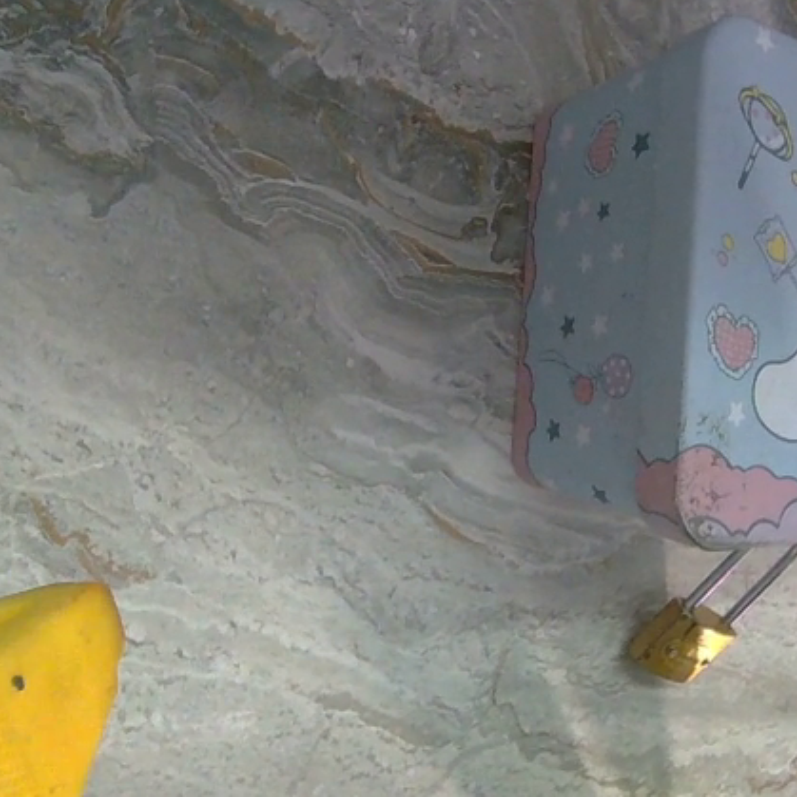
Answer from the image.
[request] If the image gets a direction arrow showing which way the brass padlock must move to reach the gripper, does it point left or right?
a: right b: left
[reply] b: left
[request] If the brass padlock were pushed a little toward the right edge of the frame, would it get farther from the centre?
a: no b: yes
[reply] b: yes
